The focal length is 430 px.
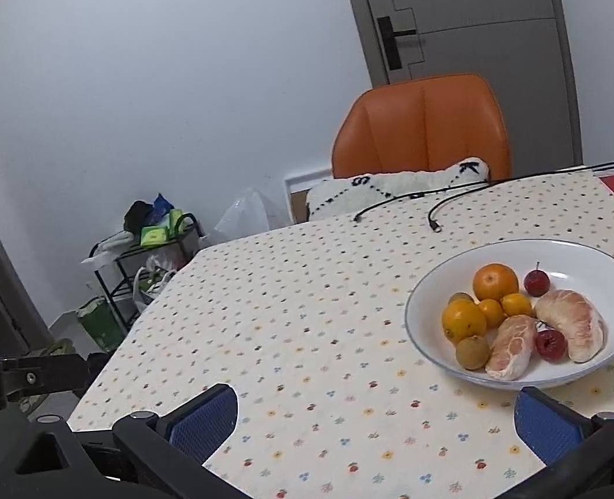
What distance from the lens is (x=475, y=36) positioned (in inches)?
61.80

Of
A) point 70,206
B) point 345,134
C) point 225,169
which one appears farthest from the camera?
point 70,206

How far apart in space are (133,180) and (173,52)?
69.3cm

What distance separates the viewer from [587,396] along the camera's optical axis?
0.255 meters

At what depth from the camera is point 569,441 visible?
82 millimetres

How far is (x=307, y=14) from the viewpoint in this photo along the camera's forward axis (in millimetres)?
1679

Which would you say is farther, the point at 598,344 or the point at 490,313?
the point at 490,313

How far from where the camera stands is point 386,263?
21.20 inches

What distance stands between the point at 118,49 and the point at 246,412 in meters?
2.091

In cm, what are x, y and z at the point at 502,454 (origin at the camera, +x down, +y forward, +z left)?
(13.6, 24.3, -12.7)

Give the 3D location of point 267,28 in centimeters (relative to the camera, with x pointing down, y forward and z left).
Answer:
(-96.4, 173.2, 20.0)

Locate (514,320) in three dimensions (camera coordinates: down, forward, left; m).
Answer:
(0.058, 0.327, -0.170)

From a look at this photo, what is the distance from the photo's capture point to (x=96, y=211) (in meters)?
2.286

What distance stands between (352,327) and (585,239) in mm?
294

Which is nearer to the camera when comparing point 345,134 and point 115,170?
point 345,134

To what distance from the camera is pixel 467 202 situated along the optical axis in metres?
0.635

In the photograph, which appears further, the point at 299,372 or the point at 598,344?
the point at 299,372

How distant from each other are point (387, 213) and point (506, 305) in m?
0.361

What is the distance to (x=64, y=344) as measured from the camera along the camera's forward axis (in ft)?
8.134

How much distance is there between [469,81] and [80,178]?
2094 millimetres

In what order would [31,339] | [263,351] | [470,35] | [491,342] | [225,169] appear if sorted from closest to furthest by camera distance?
[491,342] < [263,351] < [470,35] < [225,169] < [31,339]

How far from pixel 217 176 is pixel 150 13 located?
895 millimetres

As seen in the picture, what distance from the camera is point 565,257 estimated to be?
1.210ft
